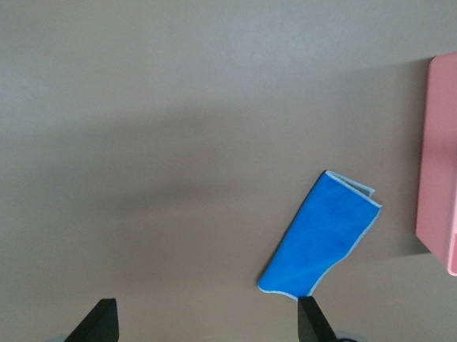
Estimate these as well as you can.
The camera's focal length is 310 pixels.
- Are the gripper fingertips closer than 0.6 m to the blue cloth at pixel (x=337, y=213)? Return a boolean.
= True
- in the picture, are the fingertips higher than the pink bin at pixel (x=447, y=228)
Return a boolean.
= False
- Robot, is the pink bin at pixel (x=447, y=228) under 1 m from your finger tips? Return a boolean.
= True
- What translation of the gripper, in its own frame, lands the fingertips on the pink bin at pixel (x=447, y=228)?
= 0.329 m to the right, 0.027 m down and 0.270 m forward
